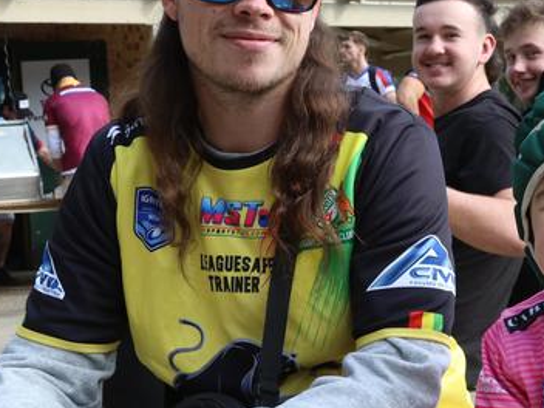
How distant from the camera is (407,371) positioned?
6.72ft

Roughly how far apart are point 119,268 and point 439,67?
1858 mm

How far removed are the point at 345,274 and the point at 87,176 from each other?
1.93 ft

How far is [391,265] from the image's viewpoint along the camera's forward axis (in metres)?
2.14

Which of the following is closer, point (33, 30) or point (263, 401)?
point (263, 401)

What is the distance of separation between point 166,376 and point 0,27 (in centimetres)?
1168

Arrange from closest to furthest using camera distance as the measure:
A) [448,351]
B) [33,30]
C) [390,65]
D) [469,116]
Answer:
[448,351] < [469,116] < [33,30] < [390,65]

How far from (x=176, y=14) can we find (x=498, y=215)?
3.70ft

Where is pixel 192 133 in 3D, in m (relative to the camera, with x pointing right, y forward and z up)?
(-0.16, 2.42, 0.14)

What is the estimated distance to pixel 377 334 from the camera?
2.09 metres

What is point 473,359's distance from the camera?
3.13 m

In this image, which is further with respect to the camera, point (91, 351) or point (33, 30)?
point (33, 30)

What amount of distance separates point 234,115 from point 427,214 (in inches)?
17.4

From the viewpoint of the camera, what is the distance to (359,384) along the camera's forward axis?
6.64 ft

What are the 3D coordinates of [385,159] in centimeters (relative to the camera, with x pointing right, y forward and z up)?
(21, 225, 8)

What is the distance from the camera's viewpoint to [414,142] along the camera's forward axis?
2.30m

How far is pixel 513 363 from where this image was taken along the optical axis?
198cm

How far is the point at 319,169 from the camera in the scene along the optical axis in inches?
87.8

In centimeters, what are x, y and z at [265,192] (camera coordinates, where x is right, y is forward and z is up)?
(-1, 230, 2)

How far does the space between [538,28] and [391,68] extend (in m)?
13.2

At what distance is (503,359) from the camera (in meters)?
2.00

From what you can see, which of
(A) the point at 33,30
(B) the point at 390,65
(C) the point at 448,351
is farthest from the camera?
(B) the point at 390,65

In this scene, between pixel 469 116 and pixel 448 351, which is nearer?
pixel 448 351
